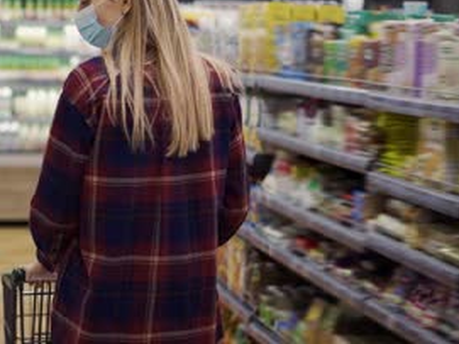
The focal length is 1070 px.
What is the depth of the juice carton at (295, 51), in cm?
486.3
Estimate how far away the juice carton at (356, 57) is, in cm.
423.0
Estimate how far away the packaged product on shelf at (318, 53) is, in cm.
470.7
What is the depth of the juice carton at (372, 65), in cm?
407.4
